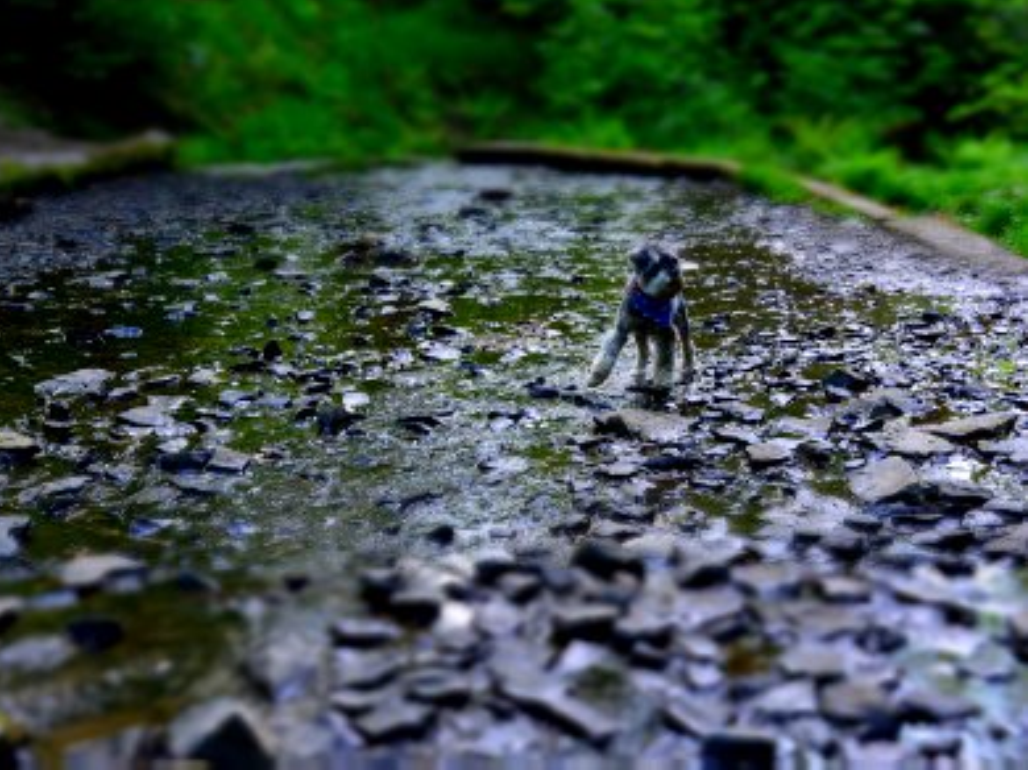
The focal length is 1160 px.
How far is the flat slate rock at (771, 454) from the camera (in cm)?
567.2
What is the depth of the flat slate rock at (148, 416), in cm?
638.7
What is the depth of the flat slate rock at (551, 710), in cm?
356.4
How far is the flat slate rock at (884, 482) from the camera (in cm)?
524.6
